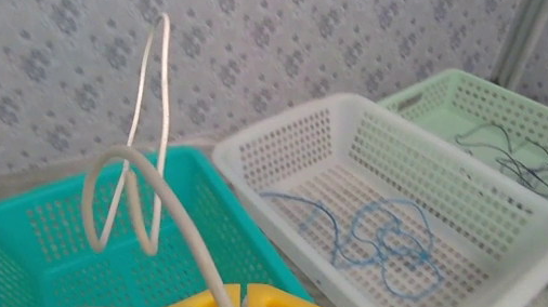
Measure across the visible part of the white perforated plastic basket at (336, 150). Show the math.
Real size ≈ 35.3 cm
Edges: (235, 135), (525, 304)
Size in the image = √((525 - 235)² + (304 - 135)²) = 336 px
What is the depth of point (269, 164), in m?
0.602
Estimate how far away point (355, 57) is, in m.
0.770
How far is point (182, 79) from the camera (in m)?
0.689
